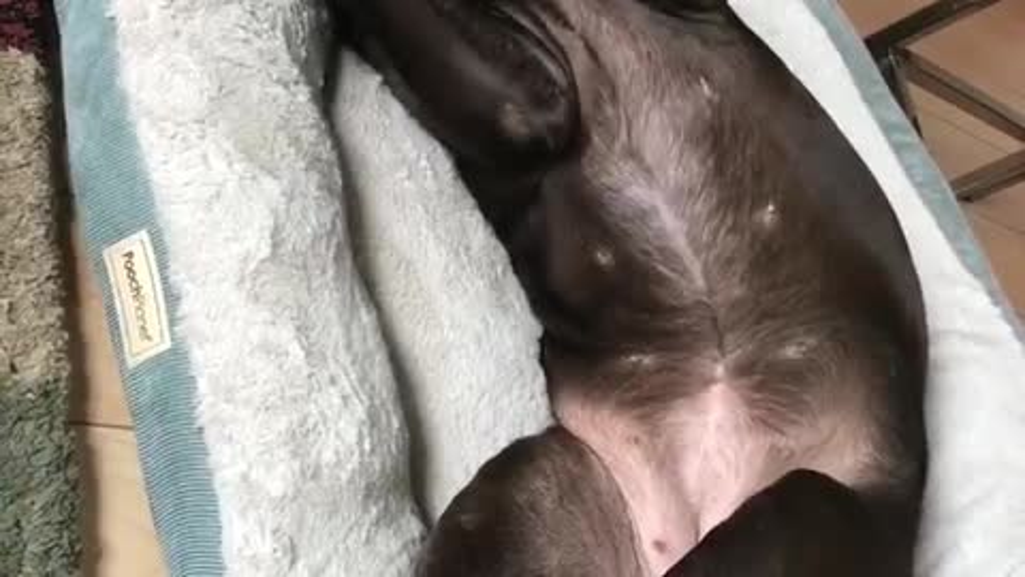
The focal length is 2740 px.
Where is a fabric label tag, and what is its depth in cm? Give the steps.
Location: (137, 298)
Opposite edges: (129, 238), (146, 360)
Size in the image = sqrt((146 - 129)^2 + (360 - 238)^2) = 123 px
Actual size: about 7.2 cm
Distance from the camera = focal length * actual size / size in the image = 2740 * 7.2 / 123 = 160.4 cm
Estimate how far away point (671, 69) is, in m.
1.652
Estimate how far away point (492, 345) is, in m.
1.717
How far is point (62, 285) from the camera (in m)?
1.739
